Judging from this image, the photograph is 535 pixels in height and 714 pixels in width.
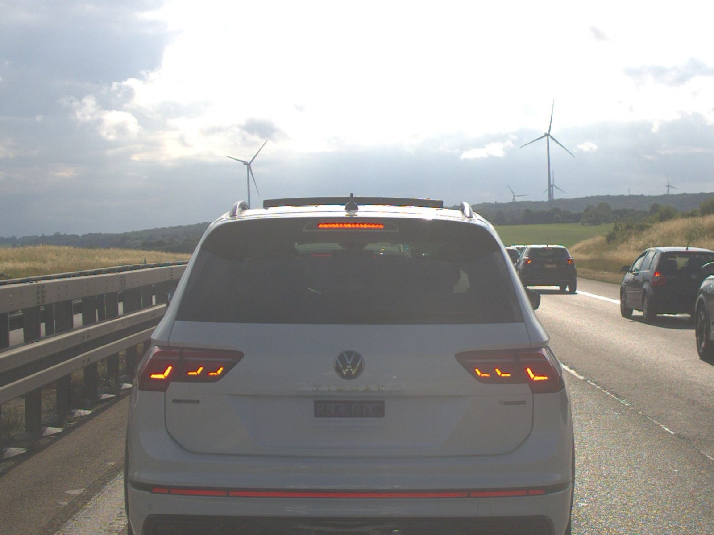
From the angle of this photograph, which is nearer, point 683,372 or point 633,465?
point 633,465

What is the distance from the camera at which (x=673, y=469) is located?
395 inches

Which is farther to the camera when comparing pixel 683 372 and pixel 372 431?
pixel 683 372

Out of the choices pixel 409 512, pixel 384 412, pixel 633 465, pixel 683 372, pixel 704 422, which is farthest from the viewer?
pixel 683 372

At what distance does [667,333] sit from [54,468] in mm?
16533

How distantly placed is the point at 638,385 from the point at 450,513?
10.8 m

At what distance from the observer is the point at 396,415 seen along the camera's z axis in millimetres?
5669

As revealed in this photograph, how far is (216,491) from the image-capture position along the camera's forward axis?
18.2 feet

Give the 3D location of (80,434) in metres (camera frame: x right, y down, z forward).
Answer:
(-2.24, 1.35, 12.42)

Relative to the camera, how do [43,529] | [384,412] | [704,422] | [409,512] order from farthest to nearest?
[704,422] > [43,529] > [384,412] > [409,512]

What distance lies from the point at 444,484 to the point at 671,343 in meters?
17.7

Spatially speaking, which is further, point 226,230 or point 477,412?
point 226,230

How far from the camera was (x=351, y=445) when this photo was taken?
567 cm

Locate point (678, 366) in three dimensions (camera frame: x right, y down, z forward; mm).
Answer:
(3868, 1184, 18362)

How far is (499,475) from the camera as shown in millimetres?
5557

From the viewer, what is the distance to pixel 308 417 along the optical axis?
5.58 meters

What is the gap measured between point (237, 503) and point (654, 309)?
2421 cm

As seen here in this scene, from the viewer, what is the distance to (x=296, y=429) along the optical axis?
18.3 feet

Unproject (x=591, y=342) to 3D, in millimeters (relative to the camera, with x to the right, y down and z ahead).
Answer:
(3484, 1104, 22729)

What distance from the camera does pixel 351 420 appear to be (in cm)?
563

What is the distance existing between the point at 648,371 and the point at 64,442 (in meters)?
8.08

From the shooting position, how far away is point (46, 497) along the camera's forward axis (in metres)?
9.01

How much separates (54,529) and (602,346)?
1467 centimetres
